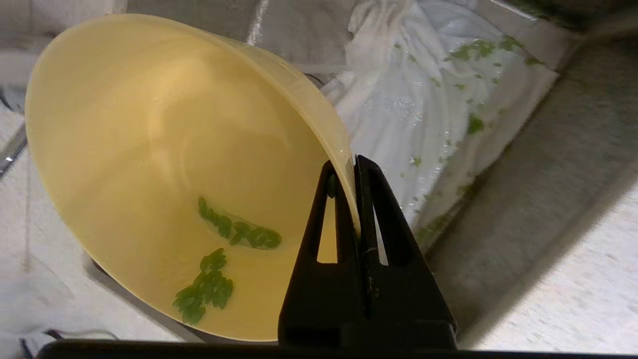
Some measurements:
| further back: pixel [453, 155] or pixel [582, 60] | pixel [453, 155] |
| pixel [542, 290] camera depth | 23.0 centimeters |
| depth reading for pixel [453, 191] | 42.9 centimeters |
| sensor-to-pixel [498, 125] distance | 38.6 centimeters |
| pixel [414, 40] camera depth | 39.2 centimeters |
